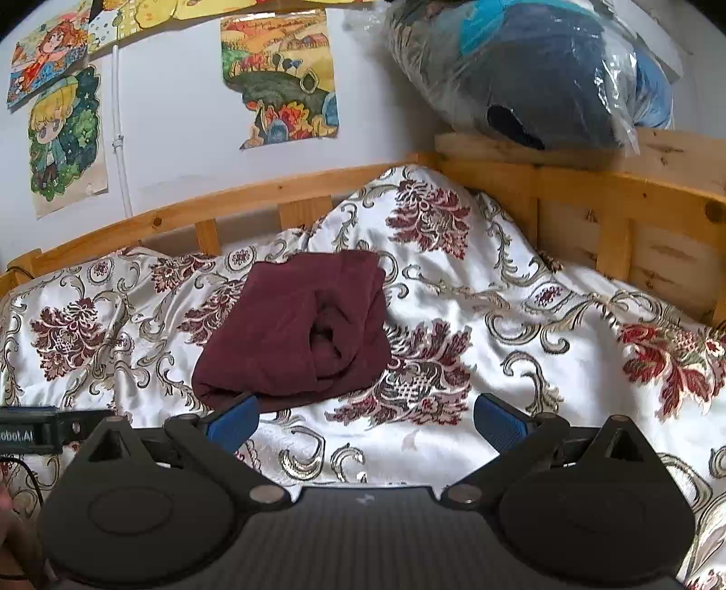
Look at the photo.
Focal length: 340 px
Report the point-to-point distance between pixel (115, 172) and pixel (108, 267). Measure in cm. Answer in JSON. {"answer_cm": 25.4}
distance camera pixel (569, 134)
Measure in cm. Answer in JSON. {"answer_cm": 30.2}
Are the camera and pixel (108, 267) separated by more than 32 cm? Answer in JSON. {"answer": true}
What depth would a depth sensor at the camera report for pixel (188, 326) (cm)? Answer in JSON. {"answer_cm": 47.0}
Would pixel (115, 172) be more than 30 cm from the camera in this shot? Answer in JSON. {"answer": true}
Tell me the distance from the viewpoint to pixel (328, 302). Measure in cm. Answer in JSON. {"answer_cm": 36.0}
